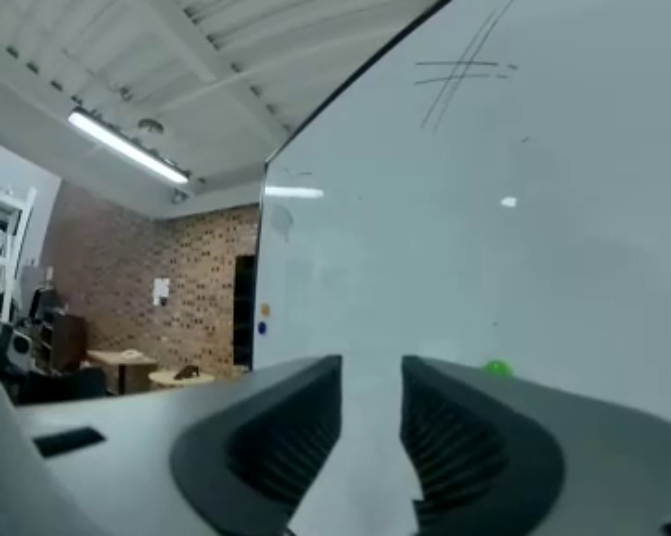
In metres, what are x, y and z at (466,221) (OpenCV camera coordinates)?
(0.128, -0.043, 0.252)

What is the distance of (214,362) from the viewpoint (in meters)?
2.987

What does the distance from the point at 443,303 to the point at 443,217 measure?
0.088 metres

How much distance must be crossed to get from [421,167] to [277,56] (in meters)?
1.870

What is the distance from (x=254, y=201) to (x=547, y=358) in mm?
3096

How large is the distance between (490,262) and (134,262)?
15.406 ft

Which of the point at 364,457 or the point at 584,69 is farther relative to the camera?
the point at 364,457

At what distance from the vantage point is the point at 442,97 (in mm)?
281

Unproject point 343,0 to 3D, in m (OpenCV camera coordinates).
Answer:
(-0.003, -1.458, 1.128)

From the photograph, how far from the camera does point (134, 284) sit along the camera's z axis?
370.6cm

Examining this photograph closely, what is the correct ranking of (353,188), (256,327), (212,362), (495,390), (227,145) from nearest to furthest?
(495,390) → (353,188) → (256,327) → (227,145) → (212,362)

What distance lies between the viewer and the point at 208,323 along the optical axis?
3070 millimetres

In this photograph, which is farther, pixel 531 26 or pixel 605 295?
pixel 531 26

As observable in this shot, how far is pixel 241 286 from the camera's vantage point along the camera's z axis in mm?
1937

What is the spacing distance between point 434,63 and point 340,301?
1.173ft

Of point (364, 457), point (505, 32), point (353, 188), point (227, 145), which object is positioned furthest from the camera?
point (227, 145)

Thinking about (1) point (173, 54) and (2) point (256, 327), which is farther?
(1) point (173, 54)

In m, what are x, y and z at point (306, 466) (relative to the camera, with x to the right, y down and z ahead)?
(-0.012, 0.071, 0.093)

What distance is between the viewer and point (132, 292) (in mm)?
3699

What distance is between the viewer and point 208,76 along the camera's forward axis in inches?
60.92

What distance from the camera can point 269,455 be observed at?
0.076m

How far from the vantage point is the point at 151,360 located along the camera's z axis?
3.078 meters

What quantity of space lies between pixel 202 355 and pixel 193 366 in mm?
160
